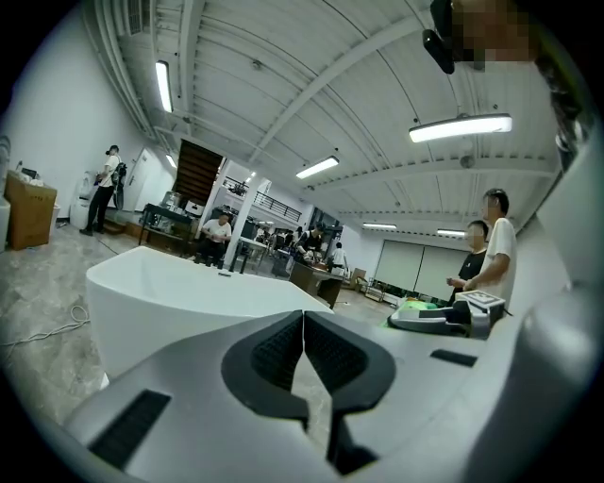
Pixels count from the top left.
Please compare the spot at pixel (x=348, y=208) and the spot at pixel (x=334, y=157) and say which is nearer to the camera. The spot at pixel (x=334, y=157).
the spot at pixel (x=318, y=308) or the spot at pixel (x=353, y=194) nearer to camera The spot at pixel (x=318, y=308).
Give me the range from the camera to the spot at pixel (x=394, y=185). 9.1 ft.
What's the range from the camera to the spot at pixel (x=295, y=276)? 7.2 ft.
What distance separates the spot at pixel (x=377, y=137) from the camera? 5.8 ft.
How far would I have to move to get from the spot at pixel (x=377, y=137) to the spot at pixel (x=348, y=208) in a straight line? 10.8 ft.
